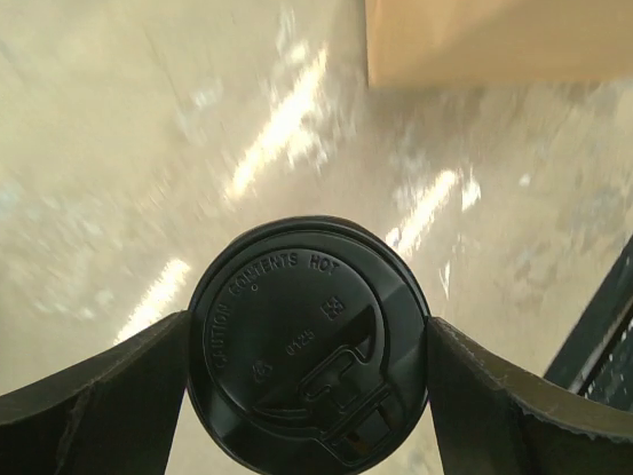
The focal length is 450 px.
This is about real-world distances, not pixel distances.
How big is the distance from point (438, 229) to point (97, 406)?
0.30 meters

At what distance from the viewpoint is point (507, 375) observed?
3.55 inches

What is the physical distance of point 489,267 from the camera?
1.159 ft

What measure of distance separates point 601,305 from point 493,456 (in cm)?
35.3

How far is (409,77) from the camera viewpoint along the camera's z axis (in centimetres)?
33.9

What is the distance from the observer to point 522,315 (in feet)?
1.17

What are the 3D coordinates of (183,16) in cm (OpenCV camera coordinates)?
(-9.4, -15.6, 32.1)

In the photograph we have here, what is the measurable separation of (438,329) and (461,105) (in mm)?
268

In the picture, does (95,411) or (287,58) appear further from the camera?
(287,58)

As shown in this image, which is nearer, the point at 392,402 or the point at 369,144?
the point at 392,402

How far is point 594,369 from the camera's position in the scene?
0.37 meters

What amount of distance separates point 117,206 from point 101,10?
0.443 feet

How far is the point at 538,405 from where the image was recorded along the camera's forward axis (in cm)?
7.4

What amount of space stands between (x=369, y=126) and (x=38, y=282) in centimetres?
26.2

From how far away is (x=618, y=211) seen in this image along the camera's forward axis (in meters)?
0.37

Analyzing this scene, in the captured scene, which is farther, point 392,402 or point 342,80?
point 342,80

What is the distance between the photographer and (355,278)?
14.3 cm

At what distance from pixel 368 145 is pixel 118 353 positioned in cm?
26.8

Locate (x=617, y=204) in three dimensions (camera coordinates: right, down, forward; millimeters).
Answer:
(254, -28, 366)

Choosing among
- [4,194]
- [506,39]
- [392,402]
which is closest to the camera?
[392,402]

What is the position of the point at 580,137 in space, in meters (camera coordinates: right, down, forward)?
(0.218, -0.082, 0.360)

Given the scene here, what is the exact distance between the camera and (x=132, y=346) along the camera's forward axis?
110mm

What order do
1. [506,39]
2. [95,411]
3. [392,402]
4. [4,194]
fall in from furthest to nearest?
[506,39]
[4,194]
[392,402]
[95,411]
